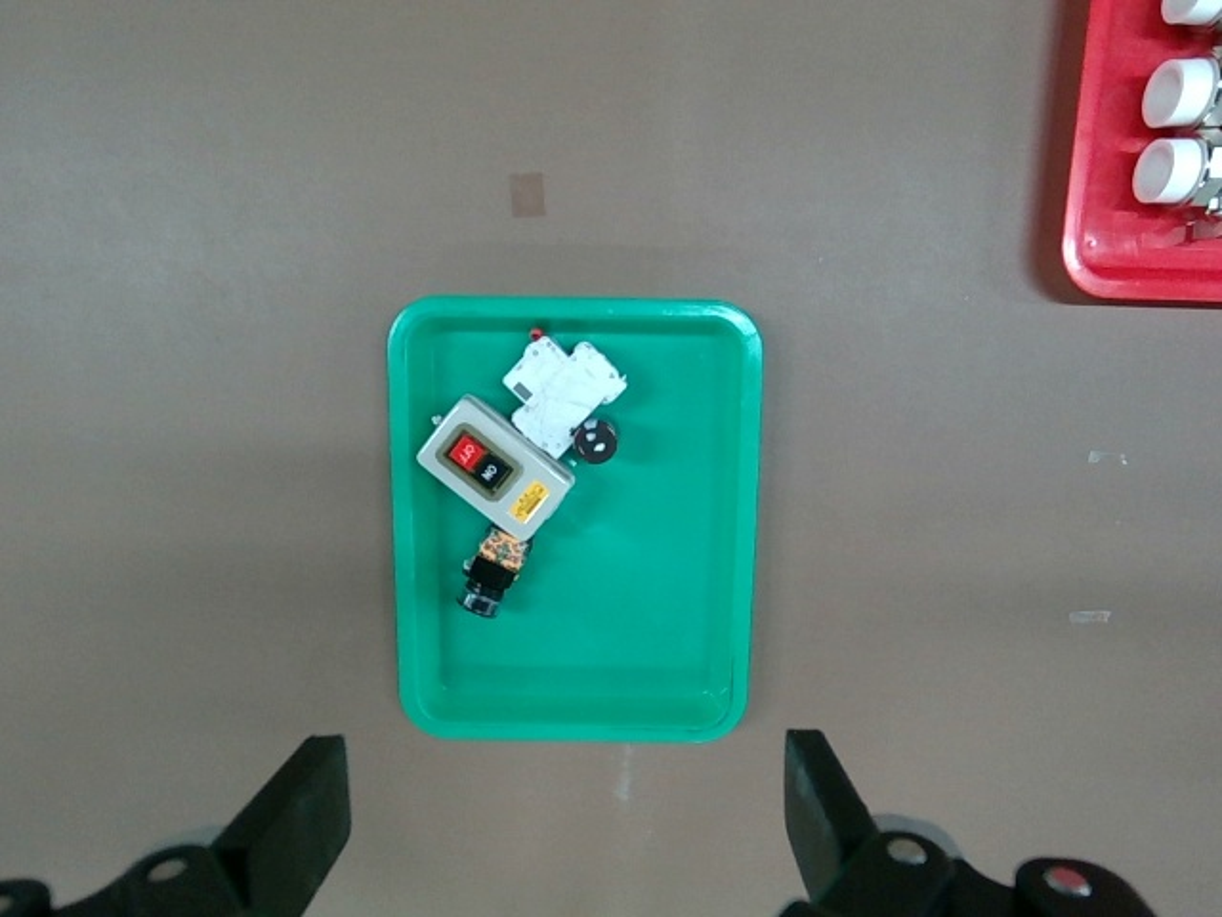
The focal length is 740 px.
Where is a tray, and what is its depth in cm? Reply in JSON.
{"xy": [617, 640], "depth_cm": 58.2}
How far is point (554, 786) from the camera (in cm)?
60.6
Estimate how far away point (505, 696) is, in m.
0.586
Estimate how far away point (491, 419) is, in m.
0.507
